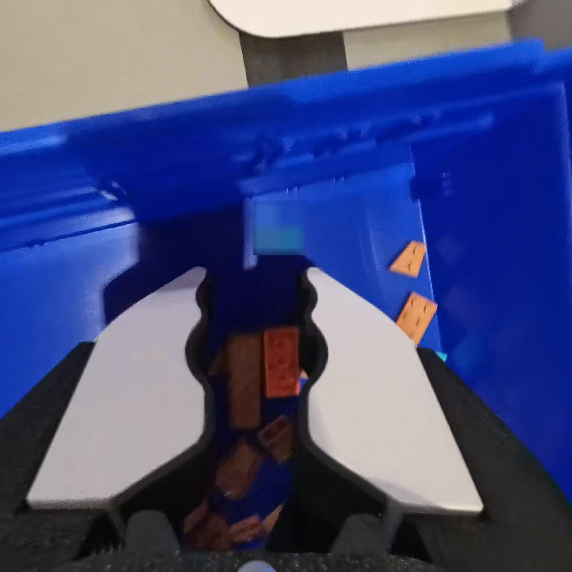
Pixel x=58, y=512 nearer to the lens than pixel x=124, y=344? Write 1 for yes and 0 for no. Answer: 1
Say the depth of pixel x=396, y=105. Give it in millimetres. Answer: Around 113 mm
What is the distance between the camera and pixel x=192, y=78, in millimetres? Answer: Around 182 mm
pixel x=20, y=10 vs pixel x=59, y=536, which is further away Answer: Pixel x=20, y=10
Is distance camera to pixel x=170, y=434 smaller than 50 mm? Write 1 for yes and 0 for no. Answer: 0
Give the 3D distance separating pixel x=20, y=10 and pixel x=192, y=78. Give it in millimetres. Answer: Around 71 mm
